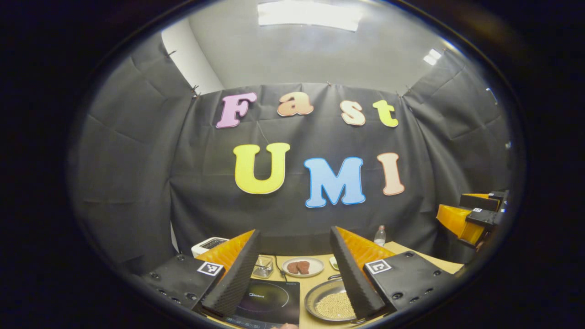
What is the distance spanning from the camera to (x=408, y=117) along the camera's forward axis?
0.935 m

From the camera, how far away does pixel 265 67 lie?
2.243 m

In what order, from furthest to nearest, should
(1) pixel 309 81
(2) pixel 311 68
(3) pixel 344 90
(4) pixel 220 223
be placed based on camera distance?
(1) pixel 309 81
(2) pixel 311 68
(3) pixel 344 90
(4) pixel 220 223

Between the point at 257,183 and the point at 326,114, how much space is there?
0.756 metres

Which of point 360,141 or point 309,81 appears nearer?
point 360,141

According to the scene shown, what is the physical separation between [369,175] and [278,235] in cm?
71.1

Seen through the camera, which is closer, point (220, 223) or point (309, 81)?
point (220, 223)

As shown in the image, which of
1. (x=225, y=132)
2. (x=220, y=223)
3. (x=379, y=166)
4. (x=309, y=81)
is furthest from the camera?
(x=309, y=81)

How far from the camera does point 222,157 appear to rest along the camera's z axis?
89.5cm

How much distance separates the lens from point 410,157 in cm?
85.8

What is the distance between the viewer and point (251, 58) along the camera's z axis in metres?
2.010

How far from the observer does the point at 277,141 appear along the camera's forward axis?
3.110ft

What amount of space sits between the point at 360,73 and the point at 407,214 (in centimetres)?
286.9

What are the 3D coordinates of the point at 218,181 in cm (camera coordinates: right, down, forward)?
(-46.8, 11.1, 83.8)

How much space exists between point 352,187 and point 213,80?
316.3 cm

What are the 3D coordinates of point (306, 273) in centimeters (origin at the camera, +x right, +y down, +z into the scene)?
(6.8, 57.7, 51.7)

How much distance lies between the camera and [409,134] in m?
0.904

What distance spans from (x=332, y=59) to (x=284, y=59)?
898 millimetres

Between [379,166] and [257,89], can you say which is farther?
[257,89]

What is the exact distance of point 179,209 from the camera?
2.460 feet

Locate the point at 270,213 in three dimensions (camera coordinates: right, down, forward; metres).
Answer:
(-0.128, 0.311, 0.806)

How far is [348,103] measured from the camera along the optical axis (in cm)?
108.0

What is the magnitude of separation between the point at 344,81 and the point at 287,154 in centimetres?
268.2
